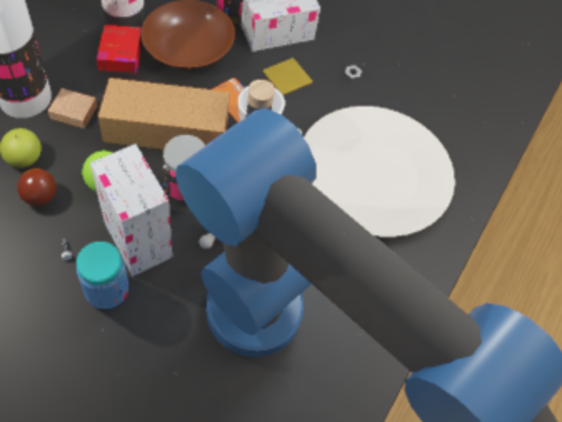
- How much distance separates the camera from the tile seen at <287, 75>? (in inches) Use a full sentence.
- Seen from the camera, the tile seen at <287, 75> lies at a depth of 44.9 inches.
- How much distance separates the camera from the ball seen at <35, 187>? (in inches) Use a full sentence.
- Seen from the camera, the ball seen at <35, 187> lies at a depth of 36.1 inches.
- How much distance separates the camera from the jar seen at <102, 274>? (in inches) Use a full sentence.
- Seen from the camera, the jar seen at <102, 274> lies at a depth of 32.1 inches.
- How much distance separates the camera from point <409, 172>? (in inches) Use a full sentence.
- Seen from the camera, point <409, 172> lies at a depth of 41.8 inches.
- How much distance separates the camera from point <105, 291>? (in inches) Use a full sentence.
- Seen from the camera, point <105, 291> lies at a depth of 32.9 inches.
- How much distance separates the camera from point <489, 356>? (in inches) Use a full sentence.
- Seen from the camera, point <489, 356> lies at a depth of 23.9 inches.
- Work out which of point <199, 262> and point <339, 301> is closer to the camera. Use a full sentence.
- Out of point <199, 262> and point <339, 301>, closest to the camera is point <339, 301>.
